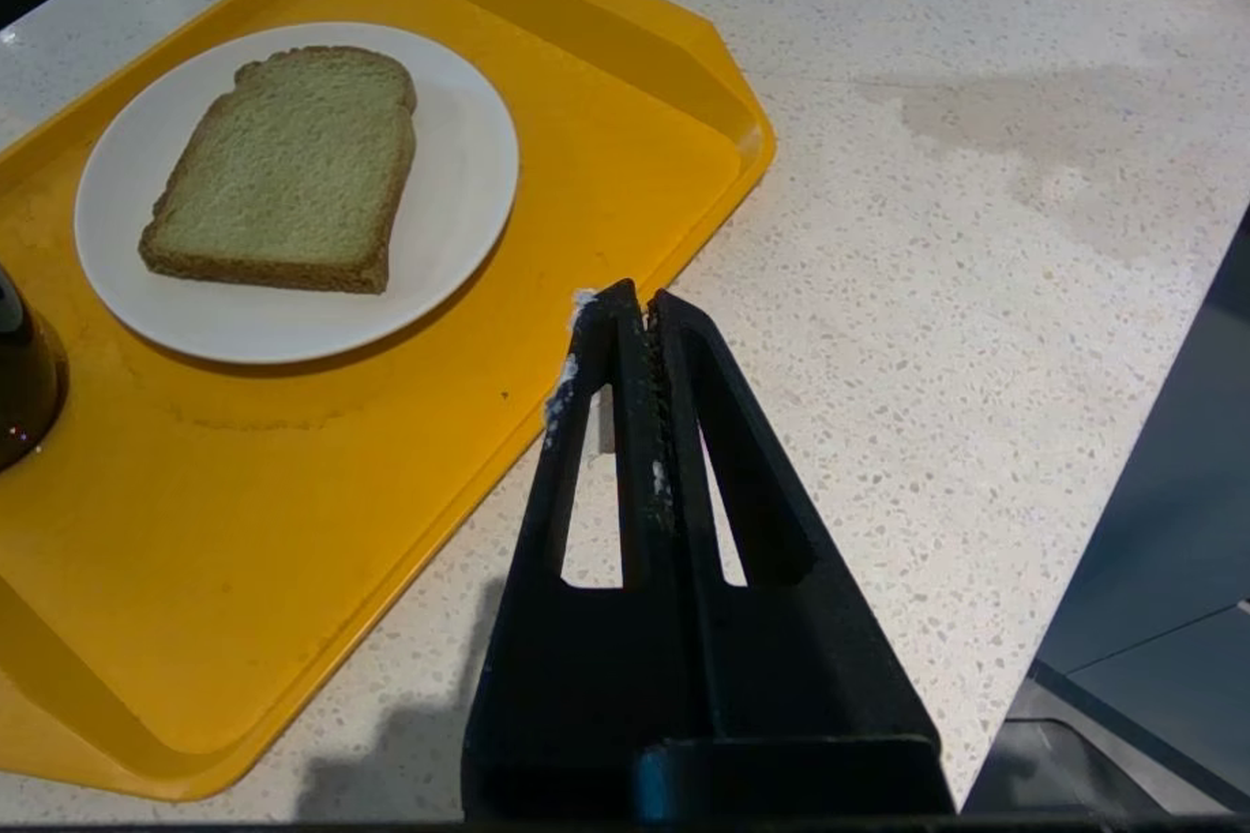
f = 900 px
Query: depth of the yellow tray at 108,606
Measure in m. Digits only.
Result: 0.326
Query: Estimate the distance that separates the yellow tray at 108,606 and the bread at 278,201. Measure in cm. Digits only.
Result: 17.7
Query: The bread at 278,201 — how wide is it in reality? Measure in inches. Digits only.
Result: 4.0
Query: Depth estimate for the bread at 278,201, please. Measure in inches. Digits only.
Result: 15.3
